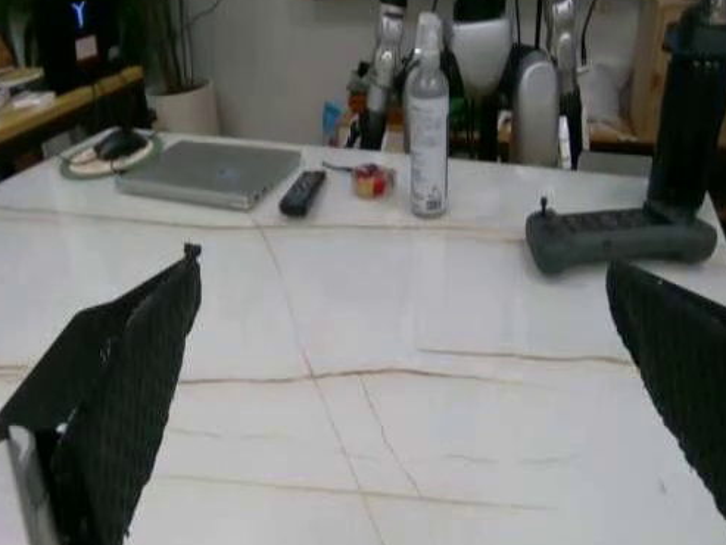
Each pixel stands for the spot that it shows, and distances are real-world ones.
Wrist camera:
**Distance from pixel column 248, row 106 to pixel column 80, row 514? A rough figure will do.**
Just about 306 centimetres.

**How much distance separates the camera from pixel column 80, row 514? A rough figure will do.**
It's about 7 centimetres away.

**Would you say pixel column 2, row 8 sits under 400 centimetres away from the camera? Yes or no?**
yes

